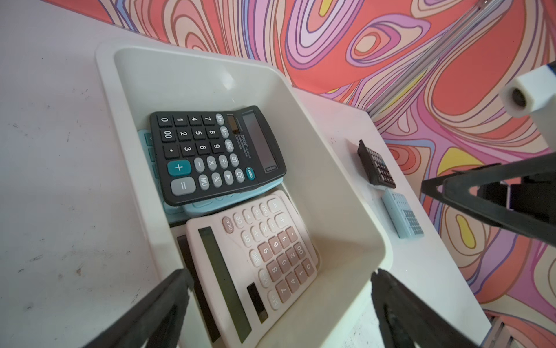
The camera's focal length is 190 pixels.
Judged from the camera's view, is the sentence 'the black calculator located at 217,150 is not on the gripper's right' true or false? True
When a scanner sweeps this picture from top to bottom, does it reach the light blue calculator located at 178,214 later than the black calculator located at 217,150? Yes
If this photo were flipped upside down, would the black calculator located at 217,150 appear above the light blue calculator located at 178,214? No
